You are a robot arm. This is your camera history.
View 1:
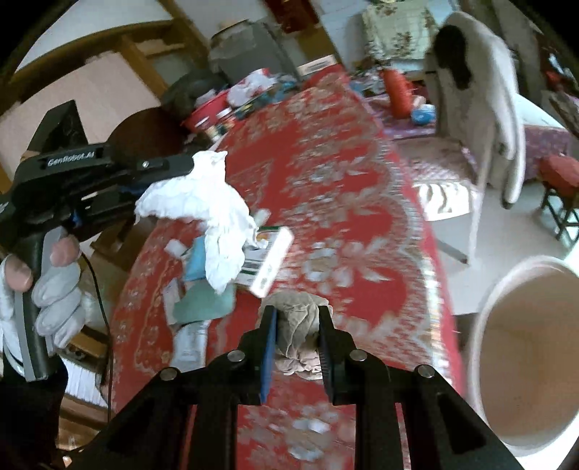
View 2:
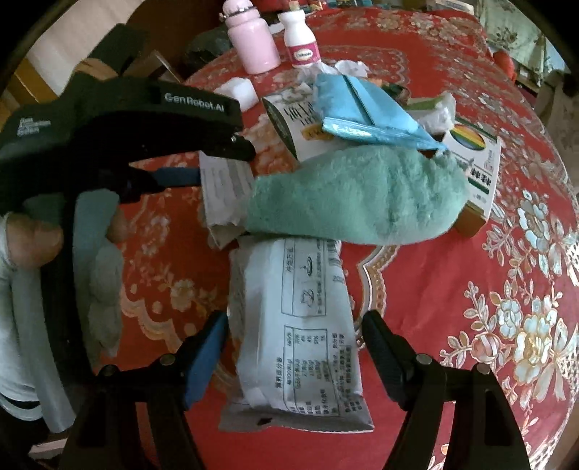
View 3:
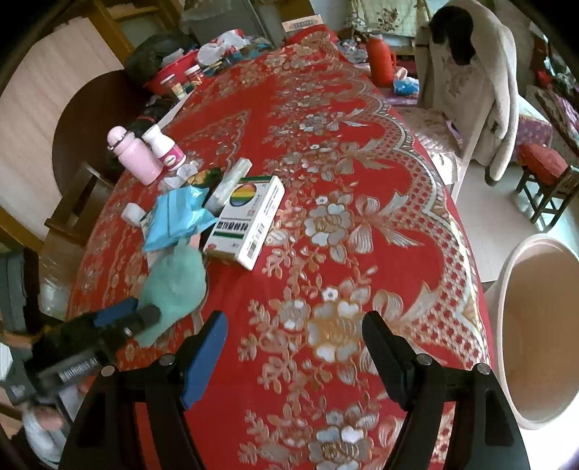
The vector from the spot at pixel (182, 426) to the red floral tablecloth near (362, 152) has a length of 29.6 cm.
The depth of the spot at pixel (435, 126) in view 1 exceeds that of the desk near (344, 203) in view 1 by 42.2 cm.
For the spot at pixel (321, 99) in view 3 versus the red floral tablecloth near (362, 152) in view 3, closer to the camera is the red floral tablecloth near (362, 152) in view 3.
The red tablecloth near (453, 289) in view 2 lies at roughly 11.0 cm from the camera.
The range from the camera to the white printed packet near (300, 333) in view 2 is 9.9 cm.
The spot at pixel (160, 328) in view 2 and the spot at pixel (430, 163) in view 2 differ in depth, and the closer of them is the spot at pixel (430, 163) in view 2.
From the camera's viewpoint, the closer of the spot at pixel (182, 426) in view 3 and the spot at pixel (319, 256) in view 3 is the spot at pixel (182, 426) in view 3.
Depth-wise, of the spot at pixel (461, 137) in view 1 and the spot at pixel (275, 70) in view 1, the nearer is the spot at pixel (461, 137) in view 1.
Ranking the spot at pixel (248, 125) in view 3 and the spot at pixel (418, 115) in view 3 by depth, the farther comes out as the spot at pixel (418, 115) in view 3.
